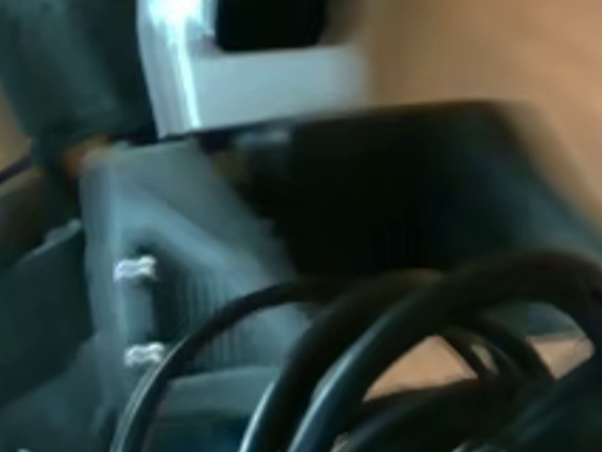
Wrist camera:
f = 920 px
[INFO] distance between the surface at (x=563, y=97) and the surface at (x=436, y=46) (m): 0.23
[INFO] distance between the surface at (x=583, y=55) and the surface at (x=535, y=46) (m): 0.06
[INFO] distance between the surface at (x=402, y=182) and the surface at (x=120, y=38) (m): 0.11
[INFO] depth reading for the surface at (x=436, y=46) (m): 0.72
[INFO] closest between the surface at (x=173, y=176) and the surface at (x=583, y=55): surface at (x=173, y=176)
